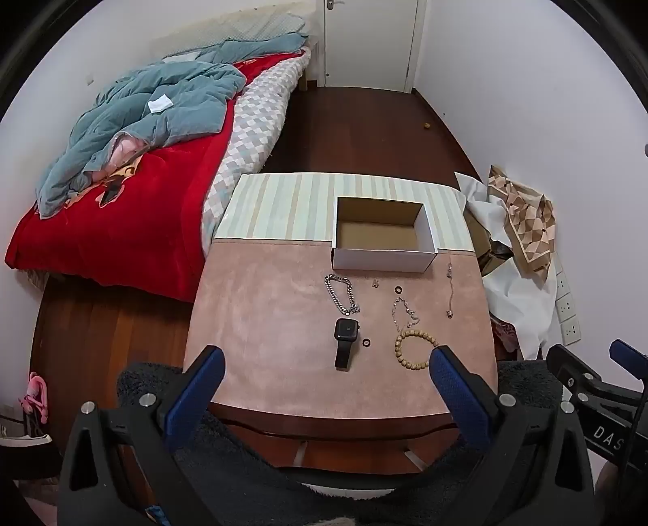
Depth-wise, the surface at (334, 230) or the surface at (132, 269): which comes first?
Answer: surface at (334, 230)
What depth would a depth sensor at the camera report for the surface at (229, 396), in millimeters? A rough figure will do.
Answer: 349
Depth to the surface at (290, 152), please. Measure in millimeters. A rough figure will do.
Answer: 1345
depth of the surface at (525, 337)
Measure in millimeters. A rough figure will do.
Answer: 635
